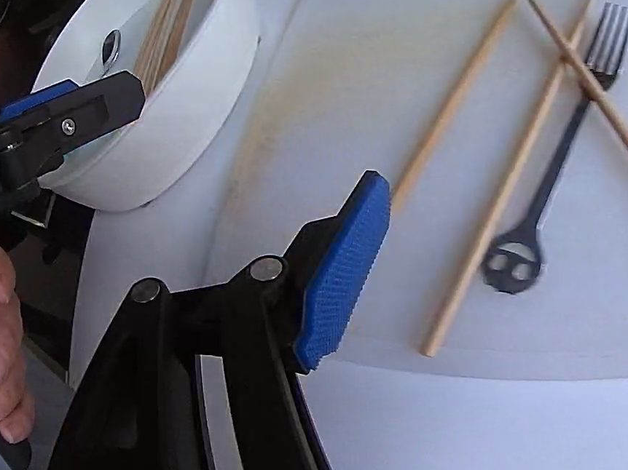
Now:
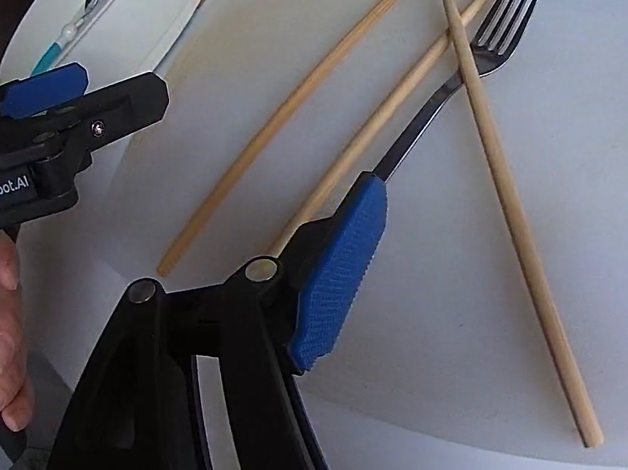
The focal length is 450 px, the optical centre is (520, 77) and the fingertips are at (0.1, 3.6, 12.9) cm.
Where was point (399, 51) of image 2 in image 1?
[520, 80]
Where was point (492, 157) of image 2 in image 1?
out of view
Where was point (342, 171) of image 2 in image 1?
[510, 186]
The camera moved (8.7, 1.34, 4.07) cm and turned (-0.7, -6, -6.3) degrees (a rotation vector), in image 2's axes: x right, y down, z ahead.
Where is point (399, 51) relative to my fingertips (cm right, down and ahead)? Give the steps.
Match in image 1: (520, 80)
Lens distortion: small
With the camera's turn undone = (520, 80) rotated by (0.7, 6, 6.3) degrees = (567, 77)
Shift in x = 567 − 399 = 168 px
Pixels from centre = 567 − 520 = 47 px
Depth = (focal length × move right − pixels from centre × move ahead) / shift = (450 × 8.7 − 47 × 4.07) / 168 = (3915 − 191.29) / 168 = 3723.71 / 168 = 22.2 cm
Right of the camera ≈ -6.1 cm
Down from the camera ≈ -1.3 cm
From the fingertips = (right, down, depth) − fingertips = (-6.1, -1.3, 22.2) − (0.1, 3.6, 12.9) = (-6.2, -4.9, 9.3) cm
Is that point where the fingertips would close? no
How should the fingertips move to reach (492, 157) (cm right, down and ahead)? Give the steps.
Match in image 1: out of view, so can't triangulate
Depth ≈ 17.4 cm
Right of the camera = (x − centre x) × depth / focal length = (492 − 520) × 17.4 / 450 = -1.1 cm
Down from the camera = (y − centre y) × depth / focal length = (157 − 77) × 17.4 / 450 = 3.1 cm
From the fingertips = (right, down, depth) − fingertips = (-1.1, 3.1, 17.4) − (0.1, 3.6, 12.9) = (-1.2, -0.5, 4.5) cm
Is that point where the fingertips would close? no
